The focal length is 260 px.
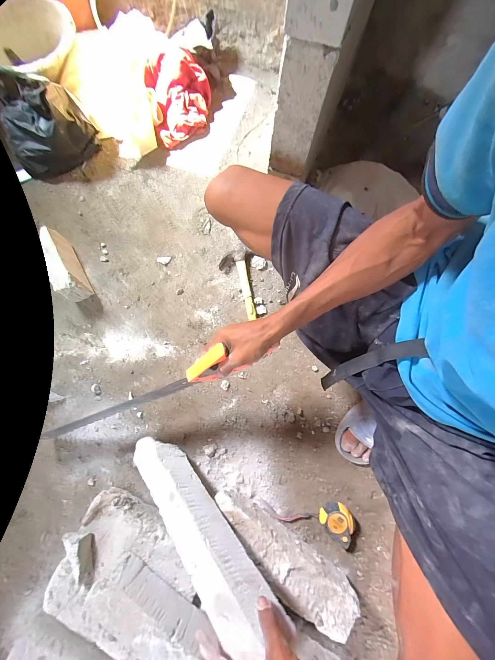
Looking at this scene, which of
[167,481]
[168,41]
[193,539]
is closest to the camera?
[193,539]

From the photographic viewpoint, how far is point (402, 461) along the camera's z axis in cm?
38.1

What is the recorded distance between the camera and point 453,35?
27.36 inches

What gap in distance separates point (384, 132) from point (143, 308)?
36.86 inches

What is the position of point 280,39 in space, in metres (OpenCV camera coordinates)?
(0.107, -0.955, 0.826)

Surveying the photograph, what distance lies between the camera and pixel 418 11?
2.100ft

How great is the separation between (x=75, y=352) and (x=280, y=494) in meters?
0.60

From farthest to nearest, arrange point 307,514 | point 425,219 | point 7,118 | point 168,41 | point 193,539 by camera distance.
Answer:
point 168,41
point 7,118
point 307,514
point 193,539
point 425,219

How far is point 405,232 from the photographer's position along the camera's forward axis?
32.6 centimetres

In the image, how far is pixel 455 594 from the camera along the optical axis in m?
0.31

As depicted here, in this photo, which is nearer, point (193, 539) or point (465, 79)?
point (193, 539)

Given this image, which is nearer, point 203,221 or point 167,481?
point 167,481

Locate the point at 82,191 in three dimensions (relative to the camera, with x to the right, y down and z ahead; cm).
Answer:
(-50.4, -42.2, 75.4)

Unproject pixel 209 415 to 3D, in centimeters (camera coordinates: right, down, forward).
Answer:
(-9.4, 20.4, 62.2)

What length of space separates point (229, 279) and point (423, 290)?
448mm

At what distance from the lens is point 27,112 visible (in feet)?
2.18

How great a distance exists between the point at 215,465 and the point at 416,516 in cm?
38.8

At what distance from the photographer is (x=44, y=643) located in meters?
0.47

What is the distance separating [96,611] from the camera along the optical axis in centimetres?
41.0

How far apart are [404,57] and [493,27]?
20.3 centimetres

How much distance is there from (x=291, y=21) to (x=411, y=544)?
672mm

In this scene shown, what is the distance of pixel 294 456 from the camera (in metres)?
0.61

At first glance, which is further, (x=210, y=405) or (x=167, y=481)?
(x=210, y=405)
